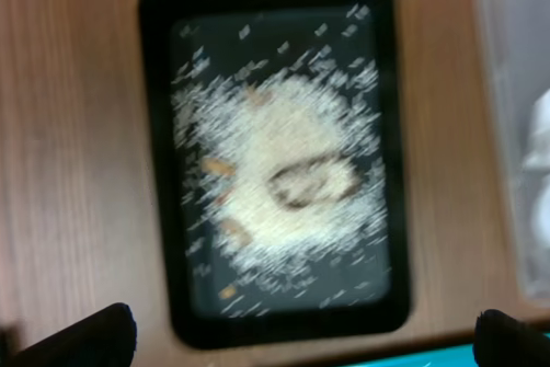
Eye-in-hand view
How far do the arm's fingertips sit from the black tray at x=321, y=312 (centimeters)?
22.1 centimeters

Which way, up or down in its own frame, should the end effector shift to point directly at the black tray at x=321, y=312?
down

